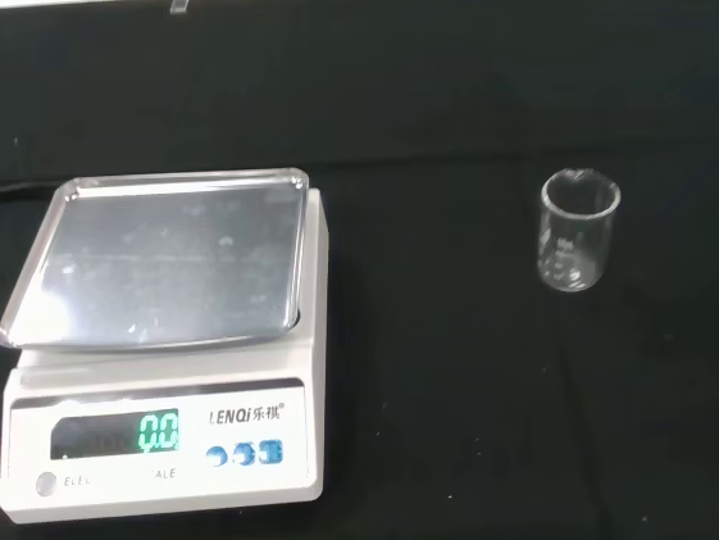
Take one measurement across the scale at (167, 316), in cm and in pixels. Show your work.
Real size ~ 19.0 cm
Opposite edges: (10, 346), (324, 346)
Apparent size = 324 - 10 = 314 px
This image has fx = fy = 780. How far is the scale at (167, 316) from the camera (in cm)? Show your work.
Depth = focal length * real size / apparent size = 780 * 19.0 / 314 = 47.2 cm
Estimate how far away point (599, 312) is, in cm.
57.8
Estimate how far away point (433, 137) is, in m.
0.73
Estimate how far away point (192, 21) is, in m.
0.89
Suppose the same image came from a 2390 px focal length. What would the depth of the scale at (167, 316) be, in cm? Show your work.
Depth = focal length * real size / apparent size = 2390 * 19.0 / 314 = 144.6 cm
